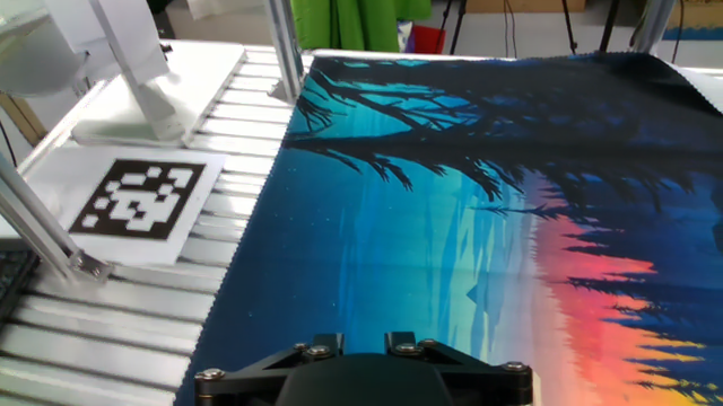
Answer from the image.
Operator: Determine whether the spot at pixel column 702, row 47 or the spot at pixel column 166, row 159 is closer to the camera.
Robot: The spot at pixel column 166, row 159.
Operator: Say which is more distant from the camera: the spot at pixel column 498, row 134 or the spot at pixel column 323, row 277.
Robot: The spot at pixel column 498, row 134.
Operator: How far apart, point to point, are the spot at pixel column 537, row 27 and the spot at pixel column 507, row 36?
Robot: 7.3 inches.
